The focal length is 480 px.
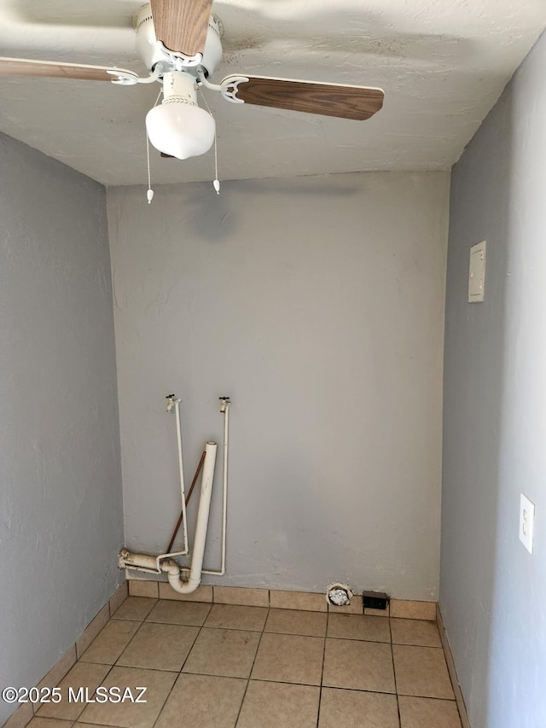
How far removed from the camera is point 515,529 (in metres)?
1.19

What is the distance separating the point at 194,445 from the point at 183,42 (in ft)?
5.70

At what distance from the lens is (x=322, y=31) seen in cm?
102

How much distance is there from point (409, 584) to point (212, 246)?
177cm

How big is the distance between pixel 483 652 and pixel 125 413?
1.71 metres

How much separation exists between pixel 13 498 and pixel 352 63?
5.38 feet

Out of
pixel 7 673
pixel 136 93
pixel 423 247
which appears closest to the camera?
pixel 136 93

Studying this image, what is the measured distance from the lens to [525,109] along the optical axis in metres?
1.15

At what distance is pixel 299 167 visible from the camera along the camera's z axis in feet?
6.46

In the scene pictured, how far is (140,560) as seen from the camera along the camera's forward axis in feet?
7.61

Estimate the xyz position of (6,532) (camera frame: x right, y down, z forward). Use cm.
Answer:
(-87, 55, 158)

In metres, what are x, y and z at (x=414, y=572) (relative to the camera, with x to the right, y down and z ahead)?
(0.64, 0.94, 2.20)

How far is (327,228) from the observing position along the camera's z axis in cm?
210

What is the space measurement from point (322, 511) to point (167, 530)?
2.50 ft

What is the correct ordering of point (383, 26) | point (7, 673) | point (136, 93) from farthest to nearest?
point (7, 673) > point (136, 93) > point (383, 26)

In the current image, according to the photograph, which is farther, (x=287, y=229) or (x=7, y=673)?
(x=287, y=229)

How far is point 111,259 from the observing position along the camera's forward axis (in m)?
2.24

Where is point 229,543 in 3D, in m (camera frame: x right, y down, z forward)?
(-0.21, 0.85, 2.31)

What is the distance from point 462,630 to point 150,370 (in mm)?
1648

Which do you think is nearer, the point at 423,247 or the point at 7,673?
the point at 7,673

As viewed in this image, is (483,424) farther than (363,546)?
No

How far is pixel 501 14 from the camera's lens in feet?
3.17

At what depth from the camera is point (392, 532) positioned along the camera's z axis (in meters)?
2.19
